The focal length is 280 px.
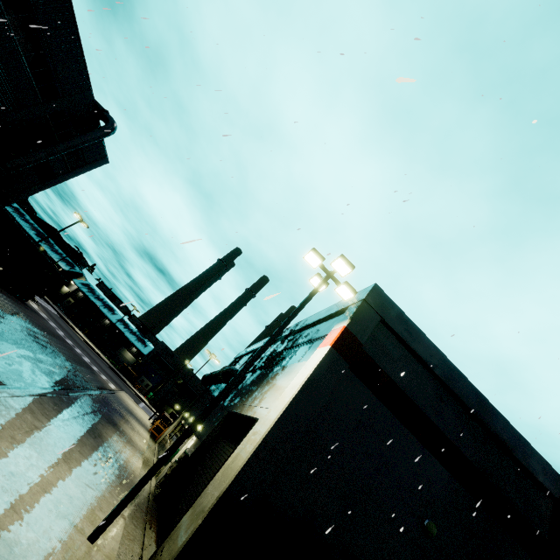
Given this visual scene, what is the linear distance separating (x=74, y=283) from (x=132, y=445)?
61260mm

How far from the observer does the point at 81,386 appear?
62.5 feet

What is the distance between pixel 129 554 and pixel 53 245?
7506 centimetres

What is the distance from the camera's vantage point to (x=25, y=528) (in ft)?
16.1

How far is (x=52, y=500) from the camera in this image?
241 inches

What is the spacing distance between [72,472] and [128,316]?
77.3 meters

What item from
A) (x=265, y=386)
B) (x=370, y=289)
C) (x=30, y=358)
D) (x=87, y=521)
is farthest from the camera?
(x=30, y=358)

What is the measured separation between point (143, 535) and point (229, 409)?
235 inches

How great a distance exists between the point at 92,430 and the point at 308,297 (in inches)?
443

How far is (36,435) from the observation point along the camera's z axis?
784cm

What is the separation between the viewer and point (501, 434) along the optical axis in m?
11.0

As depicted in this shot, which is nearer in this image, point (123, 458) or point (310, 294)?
point (310, 294)

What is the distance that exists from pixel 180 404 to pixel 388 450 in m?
54.1

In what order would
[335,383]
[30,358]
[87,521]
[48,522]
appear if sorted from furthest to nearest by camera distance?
[30,358], [335,383], [87,521], [48,522]

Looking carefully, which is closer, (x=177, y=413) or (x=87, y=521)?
(x=87, y=521)

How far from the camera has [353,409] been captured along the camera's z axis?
9328mm

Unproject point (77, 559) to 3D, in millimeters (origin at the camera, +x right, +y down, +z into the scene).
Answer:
(-3860, 5328, 5336)

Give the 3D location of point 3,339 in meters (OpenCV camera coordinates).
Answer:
(-13.08, 2.84, 13.27)

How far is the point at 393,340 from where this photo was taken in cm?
1093

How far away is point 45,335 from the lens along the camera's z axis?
22.8 meters

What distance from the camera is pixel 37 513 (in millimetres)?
5438

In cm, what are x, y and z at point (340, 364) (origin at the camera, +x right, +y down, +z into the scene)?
(206, 286, 950)

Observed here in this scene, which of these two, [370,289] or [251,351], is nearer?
[370,289]
